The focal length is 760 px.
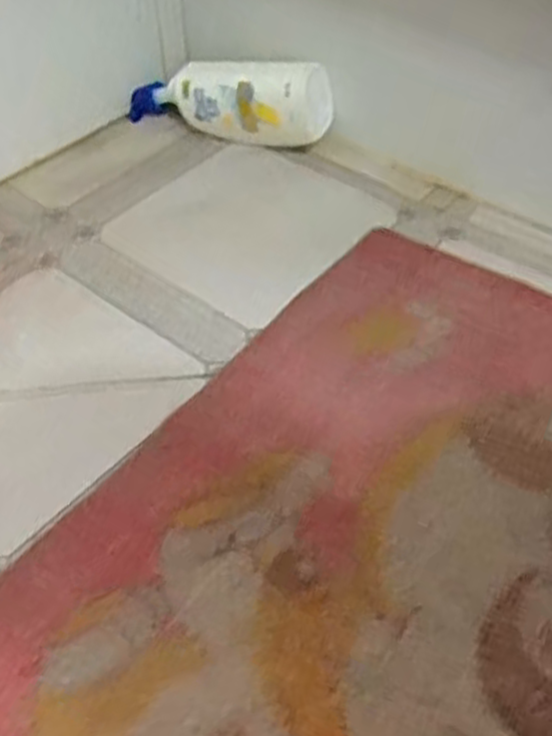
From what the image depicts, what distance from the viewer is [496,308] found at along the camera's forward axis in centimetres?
74.9

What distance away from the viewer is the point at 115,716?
0.493 meters

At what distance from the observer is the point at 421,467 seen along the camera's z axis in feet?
2.023

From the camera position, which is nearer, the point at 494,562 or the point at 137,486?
the point at 494,562

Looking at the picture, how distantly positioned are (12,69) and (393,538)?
818mm

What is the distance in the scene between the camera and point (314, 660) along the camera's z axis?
51.5cm

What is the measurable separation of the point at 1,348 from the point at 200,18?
523mm

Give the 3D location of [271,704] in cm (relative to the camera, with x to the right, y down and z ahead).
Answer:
(-0.3, 21.4, 49.7)

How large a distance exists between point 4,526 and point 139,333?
0.218 meters

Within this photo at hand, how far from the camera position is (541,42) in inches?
26.77

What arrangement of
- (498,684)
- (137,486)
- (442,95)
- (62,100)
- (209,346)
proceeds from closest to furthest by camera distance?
(498,684) < (137,486) < (209,346) < (442,95) < (62,100)

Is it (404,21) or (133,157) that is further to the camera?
(133,157)

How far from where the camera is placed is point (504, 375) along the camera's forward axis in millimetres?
685

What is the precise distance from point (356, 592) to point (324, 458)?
11.7cm

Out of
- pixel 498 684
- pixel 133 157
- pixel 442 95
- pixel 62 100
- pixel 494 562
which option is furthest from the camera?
pixel 62 100

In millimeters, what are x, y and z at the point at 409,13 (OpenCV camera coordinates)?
(136, -360, 762)

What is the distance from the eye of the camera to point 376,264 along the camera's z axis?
0.792 metres

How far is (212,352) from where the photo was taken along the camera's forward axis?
705mm

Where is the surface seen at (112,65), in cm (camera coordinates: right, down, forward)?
(-22.6, -41.7, 103.5)

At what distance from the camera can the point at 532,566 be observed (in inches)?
21.96

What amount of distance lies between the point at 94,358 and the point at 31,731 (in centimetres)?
32.4

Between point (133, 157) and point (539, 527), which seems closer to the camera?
point (539, 527)

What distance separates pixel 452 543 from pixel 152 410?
272 millimetres
